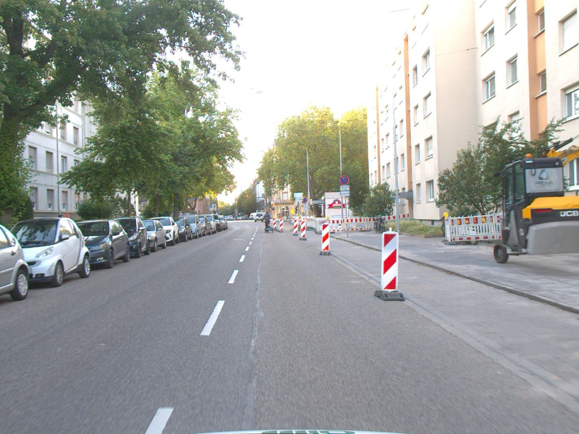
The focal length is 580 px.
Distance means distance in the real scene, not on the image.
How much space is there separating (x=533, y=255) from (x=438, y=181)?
78.2 ft

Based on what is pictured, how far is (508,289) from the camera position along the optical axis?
37.1 feet

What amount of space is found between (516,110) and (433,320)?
24.6 meters

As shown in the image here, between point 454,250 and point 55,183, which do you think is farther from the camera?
point 55,183

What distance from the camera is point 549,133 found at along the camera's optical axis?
1036 inches

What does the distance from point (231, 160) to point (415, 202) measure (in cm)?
2572

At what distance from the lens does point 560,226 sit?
42.0ft

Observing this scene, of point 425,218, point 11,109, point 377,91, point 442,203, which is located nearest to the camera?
point 11,109

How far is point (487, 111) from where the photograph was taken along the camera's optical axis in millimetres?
34852

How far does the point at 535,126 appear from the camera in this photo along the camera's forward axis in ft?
93.3

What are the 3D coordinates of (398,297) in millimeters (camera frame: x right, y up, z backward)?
(2028, -1417, -10865)

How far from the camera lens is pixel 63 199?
51.8 m

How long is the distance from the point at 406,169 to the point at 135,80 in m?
28.2

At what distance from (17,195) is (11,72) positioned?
443 centimetres

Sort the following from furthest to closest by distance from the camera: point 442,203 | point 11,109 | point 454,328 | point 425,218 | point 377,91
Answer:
point 377,91, point 425,218, point 442,203, point 11,109, point 454,328

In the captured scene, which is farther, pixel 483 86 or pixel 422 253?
pixel 483 86

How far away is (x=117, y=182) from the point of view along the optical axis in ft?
124

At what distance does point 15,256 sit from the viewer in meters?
11.0

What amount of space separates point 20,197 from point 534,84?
23564mm

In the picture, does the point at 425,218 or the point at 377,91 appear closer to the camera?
the point at 425,218

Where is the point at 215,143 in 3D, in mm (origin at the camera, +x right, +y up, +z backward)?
(-8279, 7838, -65275)

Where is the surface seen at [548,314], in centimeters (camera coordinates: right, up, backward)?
(385, -138, -879)

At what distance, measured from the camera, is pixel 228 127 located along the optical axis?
64.9 metres
